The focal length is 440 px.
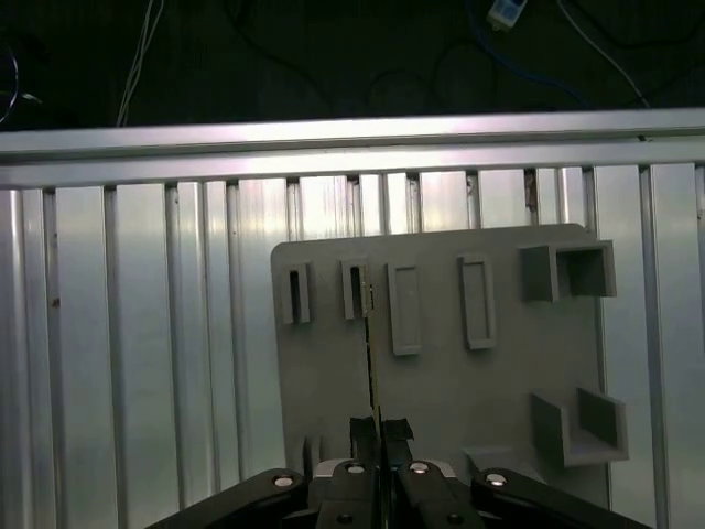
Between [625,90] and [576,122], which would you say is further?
[625,90]

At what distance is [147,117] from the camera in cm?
112.2

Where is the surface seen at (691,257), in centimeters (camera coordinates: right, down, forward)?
(23.2, -0.9, 29.4)

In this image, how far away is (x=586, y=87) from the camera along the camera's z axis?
3.795 ft

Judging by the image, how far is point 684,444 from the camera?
11.50 inches

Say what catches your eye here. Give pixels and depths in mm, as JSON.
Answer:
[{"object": "grey plate", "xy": [441, 374], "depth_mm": 280}, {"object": "silver bench", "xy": [143, 364], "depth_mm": 283}]

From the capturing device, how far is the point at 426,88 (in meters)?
1.141

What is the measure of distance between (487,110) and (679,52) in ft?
1.835

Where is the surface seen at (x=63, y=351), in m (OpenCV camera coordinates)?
(-0.189, 0.053, 0.281)

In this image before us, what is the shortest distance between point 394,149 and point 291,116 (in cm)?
91.8

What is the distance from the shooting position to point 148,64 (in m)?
1.128

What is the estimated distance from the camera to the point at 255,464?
0.283 m

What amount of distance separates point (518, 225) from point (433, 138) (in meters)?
0.081

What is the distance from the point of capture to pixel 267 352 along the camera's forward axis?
0.934ft

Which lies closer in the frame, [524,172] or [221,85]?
[524,172]

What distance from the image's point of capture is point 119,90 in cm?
112.4

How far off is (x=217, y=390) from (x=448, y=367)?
15.1 centimetres

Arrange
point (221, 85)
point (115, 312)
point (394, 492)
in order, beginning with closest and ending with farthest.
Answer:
point (394, 492) < point (115, 312) < point (221, 85)
